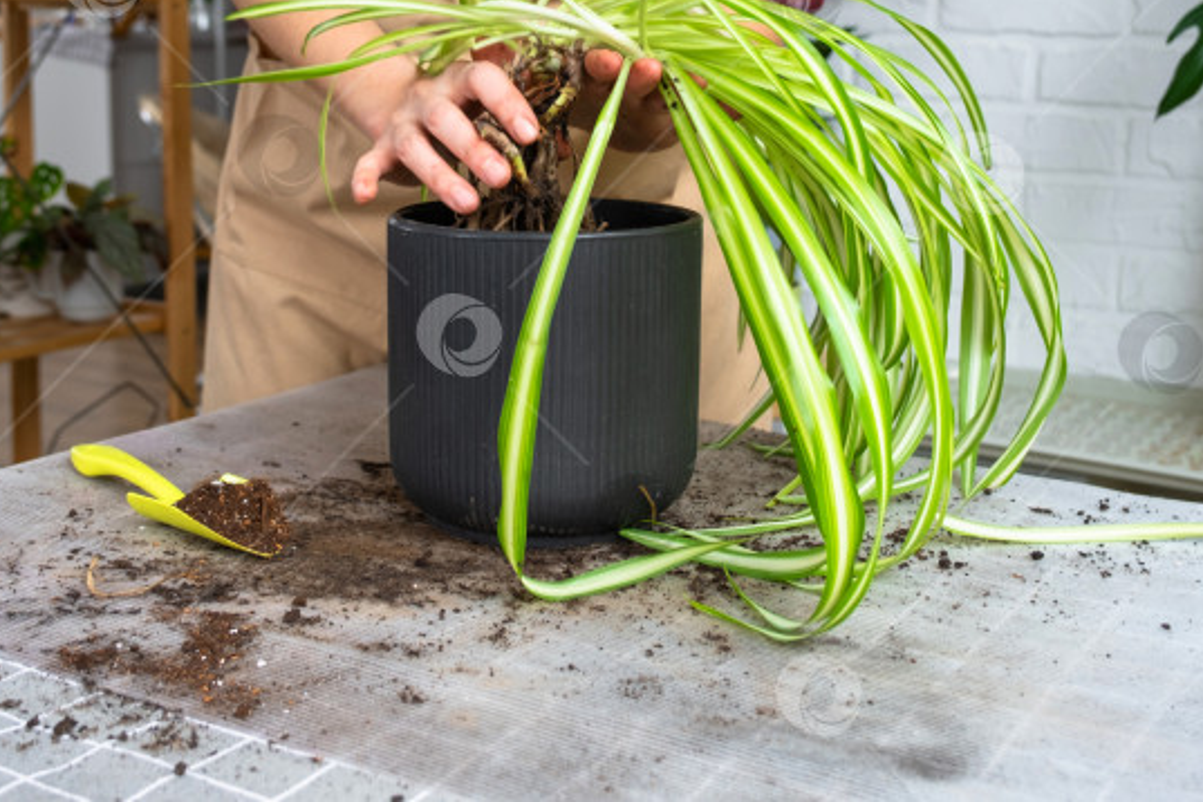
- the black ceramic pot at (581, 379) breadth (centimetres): 15.8
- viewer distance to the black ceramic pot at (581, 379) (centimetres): 110.2
